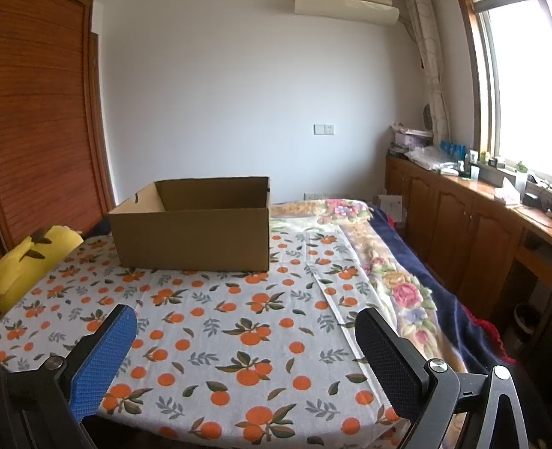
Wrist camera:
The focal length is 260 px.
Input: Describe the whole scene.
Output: An open cardboard box sits on a surface covered with printed fabric in a room with pale walls. Wooden cabinets topped with assorted items run along the right side beneath a bright window, and a large reddish-brown wooden panel is on the left. Two dark gripper fingers reach in from the bottom corners.
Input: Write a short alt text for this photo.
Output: A robot gripper's view of a room with an open cardboard box on patterned fabric and wooden cabinets by a window.
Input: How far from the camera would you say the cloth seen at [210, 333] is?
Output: From where the picture was taken, the cloth seen at [210, 333] is about 33.1cm away.
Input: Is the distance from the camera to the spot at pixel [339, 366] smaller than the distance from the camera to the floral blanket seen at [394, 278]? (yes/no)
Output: Yes
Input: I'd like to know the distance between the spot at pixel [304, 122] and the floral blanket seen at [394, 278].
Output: Measured point to point, the spot at pixel [304, 122] and the floral blanket seen at [394, 278] are 160.4cm apart.
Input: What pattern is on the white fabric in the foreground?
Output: It is printed with orange round fruits or blossoms and sprigs of green and grey leaves.
